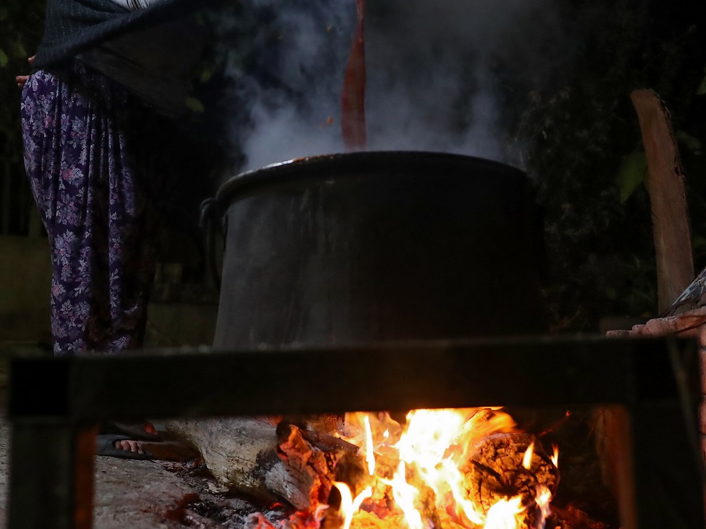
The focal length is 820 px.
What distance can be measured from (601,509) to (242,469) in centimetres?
140

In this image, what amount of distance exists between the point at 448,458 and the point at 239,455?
0.69 metres

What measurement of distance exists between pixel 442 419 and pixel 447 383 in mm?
1332

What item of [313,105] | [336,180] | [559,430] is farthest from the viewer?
[313,105]

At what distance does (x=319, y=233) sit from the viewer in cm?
241

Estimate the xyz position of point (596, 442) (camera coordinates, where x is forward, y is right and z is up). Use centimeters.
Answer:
(345, 102, -75)

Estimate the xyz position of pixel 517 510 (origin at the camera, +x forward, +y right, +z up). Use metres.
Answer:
(2.49, 0.49, -0.74)

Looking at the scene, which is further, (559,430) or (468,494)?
(559,430)

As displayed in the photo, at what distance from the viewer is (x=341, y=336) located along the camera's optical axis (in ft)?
7.61

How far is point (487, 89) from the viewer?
628 centimetres

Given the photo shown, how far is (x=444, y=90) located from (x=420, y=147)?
1.99m

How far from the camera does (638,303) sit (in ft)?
18.8

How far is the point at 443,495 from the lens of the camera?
253 cm

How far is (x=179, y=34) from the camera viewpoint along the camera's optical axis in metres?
3.35

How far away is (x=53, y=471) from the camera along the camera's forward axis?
1.38 metres

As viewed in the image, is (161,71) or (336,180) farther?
(161,71)

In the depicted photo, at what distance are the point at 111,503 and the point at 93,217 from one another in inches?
49.3

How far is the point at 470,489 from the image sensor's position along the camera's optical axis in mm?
2533

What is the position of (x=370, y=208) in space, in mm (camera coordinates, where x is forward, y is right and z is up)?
(2365, 50, 162)

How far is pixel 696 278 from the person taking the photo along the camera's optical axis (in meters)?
3.09

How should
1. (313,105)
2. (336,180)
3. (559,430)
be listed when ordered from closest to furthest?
(336,180), (559,430), (313,105)

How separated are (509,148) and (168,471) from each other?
3.83 metres
